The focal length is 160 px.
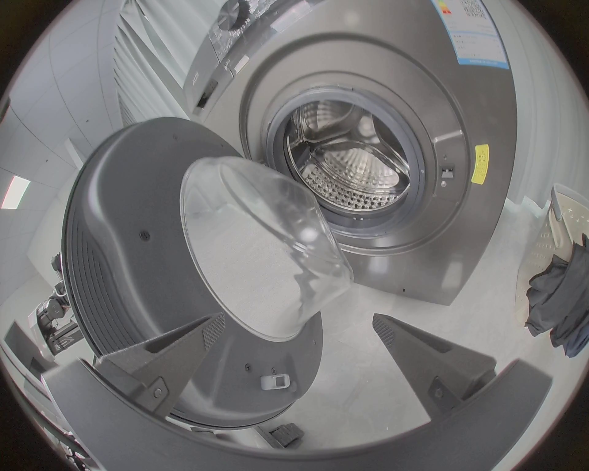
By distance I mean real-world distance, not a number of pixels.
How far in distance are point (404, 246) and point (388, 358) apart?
0.36m

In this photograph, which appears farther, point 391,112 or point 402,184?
point 402,184

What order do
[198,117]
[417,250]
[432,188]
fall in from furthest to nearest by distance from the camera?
1. [198,117]
2. [417,250]
3. [432,188]

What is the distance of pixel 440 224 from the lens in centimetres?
21.1

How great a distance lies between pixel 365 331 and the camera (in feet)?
1.52

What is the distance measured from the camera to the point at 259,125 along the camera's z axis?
0.28 m

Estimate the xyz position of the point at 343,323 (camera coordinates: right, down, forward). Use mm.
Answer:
(176, 318, 522)

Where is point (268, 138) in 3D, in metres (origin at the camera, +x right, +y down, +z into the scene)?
(-0.052, -0.190, 0.282)

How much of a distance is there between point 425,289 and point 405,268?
11.5cm

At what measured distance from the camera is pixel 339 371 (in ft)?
1.33

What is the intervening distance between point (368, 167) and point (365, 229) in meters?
0.28

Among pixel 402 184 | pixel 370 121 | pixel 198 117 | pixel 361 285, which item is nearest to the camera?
pixel 198 117

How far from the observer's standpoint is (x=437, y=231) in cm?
22.4

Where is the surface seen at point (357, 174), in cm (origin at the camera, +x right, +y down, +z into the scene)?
(22.1, -21.4, 52.3)

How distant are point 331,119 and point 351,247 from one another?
0.42 meters

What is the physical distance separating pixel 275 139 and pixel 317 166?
1.115 ft

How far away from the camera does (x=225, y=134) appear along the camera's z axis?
1.103 ft

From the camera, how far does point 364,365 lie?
1.266ft

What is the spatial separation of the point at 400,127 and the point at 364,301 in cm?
55.6

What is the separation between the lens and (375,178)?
48.9 cm

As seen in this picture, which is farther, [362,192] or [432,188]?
[362,192]

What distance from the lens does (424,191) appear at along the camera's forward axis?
19.7 cm

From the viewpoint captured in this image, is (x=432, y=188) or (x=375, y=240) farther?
(x=375, y=240)
